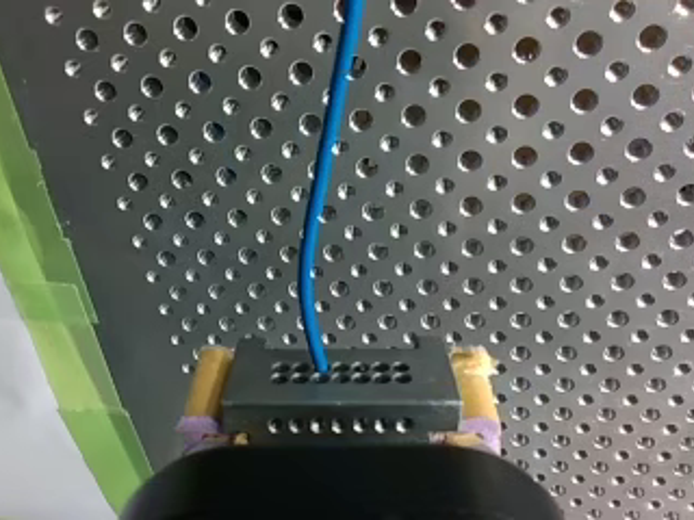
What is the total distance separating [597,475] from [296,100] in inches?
9.86

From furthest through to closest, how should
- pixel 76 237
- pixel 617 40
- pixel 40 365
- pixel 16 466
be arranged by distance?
pixel 16 466 → pixel 40 365 → pixel 76 237 → pixel 617 40

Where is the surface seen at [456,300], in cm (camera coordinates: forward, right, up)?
(29.4, 4.9, -1.8)

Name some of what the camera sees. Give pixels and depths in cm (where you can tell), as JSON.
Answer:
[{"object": "perforated bench", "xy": [575, 217], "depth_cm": 26.2}, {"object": "blue cable", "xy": [313, 217]}, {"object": "black connector", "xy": [339, 395]}]

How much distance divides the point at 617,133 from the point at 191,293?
0.646 feet

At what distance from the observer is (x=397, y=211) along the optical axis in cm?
27.2

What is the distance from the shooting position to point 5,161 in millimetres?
285

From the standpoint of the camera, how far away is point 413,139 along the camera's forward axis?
253 millimetres

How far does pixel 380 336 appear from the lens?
1.023 ft

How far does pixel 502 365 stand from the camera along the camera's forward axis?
0.312 metres

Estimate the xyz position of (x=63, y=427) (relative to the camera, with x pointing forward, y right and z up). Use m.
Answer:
(0.390, -0.171, -0.101)

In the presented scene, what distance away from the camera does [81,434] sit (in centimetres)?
39.0

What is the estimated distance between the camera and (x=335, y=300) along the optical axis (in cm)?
30.3

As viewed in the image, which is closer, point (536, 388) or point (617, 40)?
point (617, 40)

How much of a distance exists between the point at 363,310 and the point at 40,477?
272mm

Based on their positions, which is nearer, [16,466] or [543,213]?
[543,213]

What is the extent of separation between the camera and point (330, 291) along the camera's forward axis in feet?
0.985

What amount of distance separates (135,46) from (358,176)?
0.098m
